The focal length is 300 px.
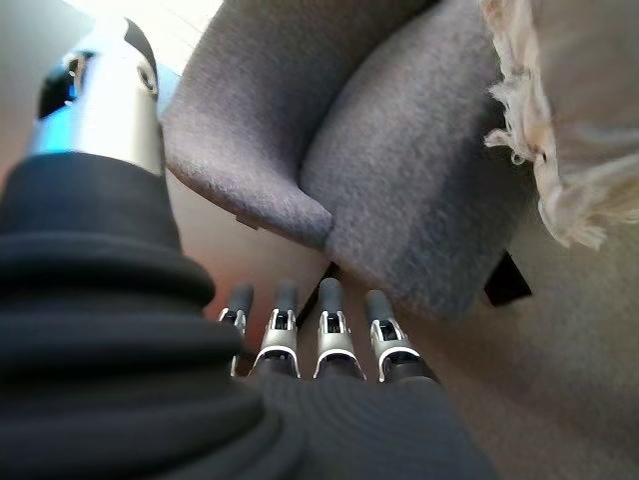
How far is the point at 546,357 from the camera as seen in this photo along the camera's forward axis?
52.6 centimetres

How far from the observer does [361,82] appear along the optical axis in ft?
2.330

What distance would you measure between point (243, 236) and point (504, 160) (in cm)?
84.9

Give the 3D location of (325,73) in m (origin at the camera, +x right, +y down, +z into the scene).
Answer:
(0.088, -0.459, 0.798)

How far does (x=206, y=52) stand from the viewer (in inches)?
28.96

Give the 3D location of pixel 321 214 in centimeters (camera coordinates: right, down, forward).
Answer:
(5.0, -5.1, 51.3)

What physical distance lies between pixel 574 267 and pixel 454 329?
0.258 m

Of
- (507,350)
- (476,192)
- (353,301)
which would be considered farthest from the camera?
(353,301)

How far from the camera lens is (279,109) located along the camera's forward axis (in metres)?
0.793

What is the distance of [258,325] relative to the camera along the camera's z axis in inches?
47.84

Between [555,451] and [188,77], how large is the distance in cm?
104.9

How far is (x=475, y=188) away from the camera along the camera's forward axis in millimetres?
352

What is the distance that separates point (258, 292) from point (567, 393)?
35.68 inches

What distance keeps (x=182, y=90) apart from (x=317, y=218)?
517 millimetres

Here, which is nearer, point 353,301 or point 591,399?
point 591,399

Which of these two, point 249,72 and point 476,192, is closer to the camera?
point 476,192

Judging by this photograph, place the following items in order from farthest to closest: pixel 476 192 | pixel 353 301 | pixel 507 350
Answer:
pixel 353 301 > pixel 507 350 > pixel 476 192

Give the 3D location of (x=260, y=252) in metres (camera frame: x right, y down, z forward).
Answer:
(-0.124, 0.032, 1.109)

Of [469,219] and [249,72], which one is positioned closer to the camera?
[469,219]

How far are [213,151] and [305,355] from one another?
856 mm

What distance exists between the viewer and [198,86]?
74.3 centimetres

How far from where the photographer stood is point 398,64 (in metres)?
0.596

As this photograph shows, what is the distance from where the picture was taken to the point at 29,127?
81.3 cm
